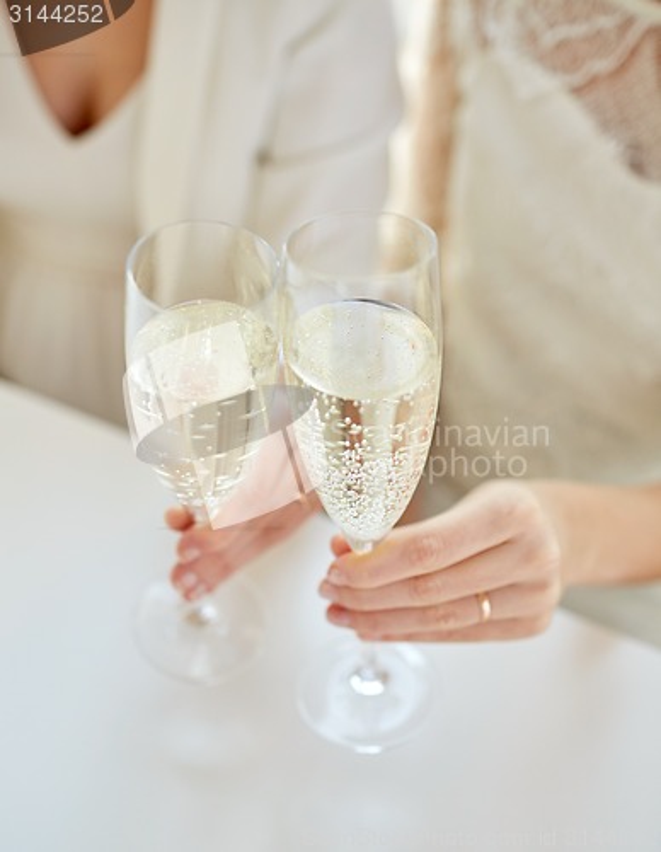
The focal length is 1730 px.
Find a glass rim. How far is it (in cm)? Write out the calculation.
Location: (363, 217)
Edge pixels: (287, 237), (436, 236)
Apparent span = sqrt((436 - 287)^2 + (237 - 236)^2) = 149 px
Actual span: about 5.4 cm
Distance = focal length * actual span / apparent span = 1730 * 5.4 / 149 = 62.7 cm
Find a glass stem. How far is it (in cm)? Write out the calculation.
Location: (368, 658)
Edge pixels: (360, 542), (370, 696)
Apparent span = sqrt((370 - 360)^2 + (696 - 542)^2) = 154 px
Actual span: about 6.8 cm
Distance = focal length * actual span / apparent span = 1730 * 6.8 / 154 = 76.4 cm
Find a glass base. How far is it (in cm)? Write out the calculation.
Location: (365, 696)
Edge pixels: (298, 699), (431, 690)
Apparent span = sqrt((431 - 298)^2 + (699 - 690)^2) = 133 px
Actual span: about 5.7 cm
Distance = focal length * actual span / apparent span = 1730 * 5.7 / 133 = 74.1 cm
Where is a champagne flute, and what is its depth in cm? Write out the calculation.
Location: (365, 433)
Edge pixels: (360, 213), (365, 750)
Apparent span = sqrt((365 - 360)^2 + (750 - 213)^2) = 537 px
Actual span: about 19.3 cm
Distance = focal length * actual span / apparent span = 1730 * 19.3 / 537 = 62.2 cm
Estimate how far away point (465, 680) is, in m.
0.745
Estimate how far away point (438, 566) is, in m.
0.698
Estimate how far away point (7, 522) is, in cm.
79.6
